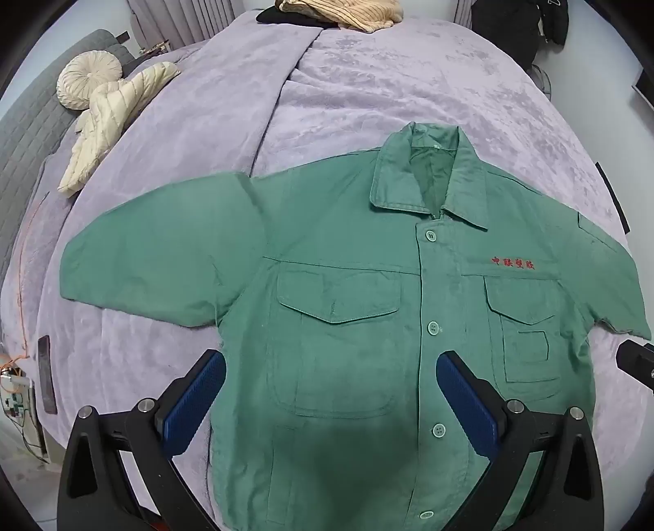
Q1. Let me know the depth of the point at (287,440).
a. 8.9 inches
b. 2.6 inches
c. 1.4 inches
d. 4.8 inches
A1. a. 8.9 inches

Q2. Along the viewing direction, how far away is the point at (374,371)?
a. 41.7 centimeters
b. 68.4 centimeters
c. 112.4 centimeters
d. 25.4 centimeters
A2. d. 25.4 centimeters

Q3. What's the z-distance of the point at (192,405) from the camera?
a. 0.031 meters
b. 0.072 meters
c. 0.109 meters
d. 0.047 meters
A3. b. 0.072 meters

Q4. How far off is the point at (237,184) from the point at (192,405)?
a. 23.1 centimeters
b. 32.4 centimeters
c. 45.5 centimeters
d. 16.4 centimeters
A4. b. 32.4 centimeters

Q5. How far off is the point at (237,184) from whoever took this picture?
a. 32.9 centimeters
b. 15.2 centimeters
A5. a. 32.9 centimeters

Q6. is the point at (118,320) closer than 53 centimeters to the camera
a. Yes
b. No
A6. a. Yes

